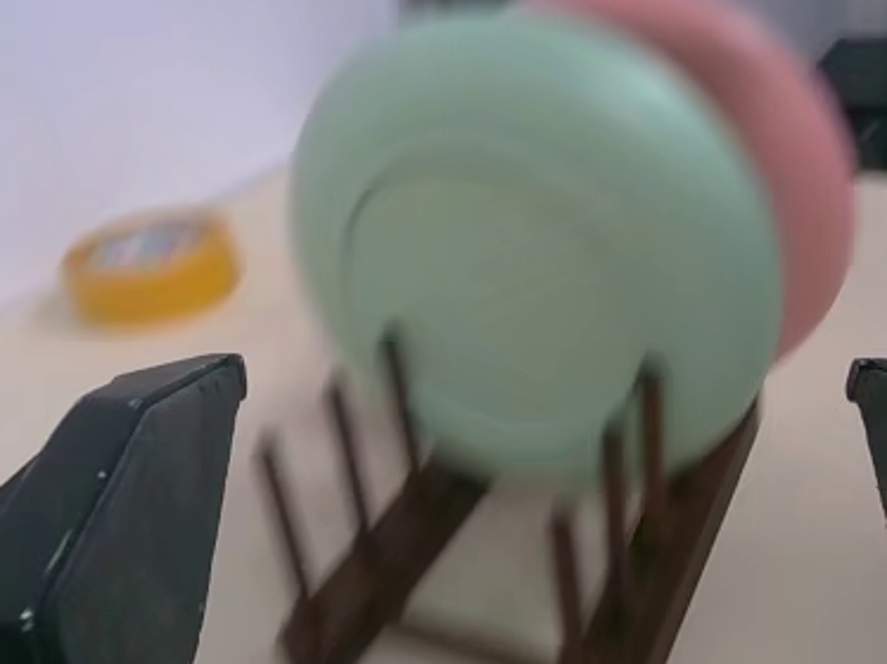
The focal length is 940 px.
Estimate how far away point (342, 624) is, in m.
0.302
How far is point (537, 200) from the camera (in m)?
0.249
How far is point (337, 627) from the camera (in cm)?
30.1
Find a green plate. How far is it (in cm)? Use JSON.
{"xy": [518, 195], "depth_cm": 25.1}
